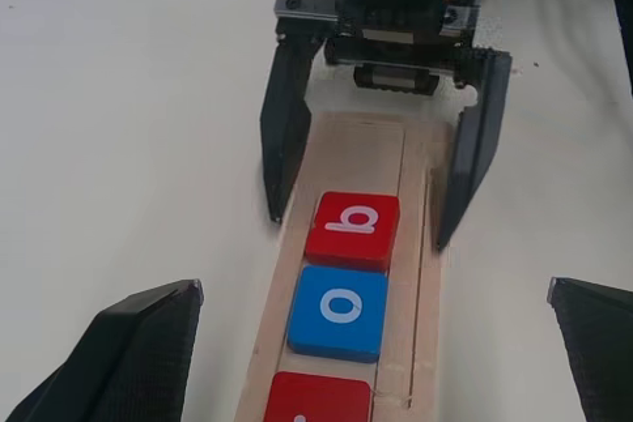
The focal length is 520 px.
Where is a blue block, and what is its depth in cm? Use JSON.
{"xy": [336, 322], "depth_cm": 16.7}
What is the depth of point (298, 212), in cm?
20.3
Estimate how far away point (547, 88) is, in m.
0.247
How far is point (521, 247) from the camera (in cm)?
19.3
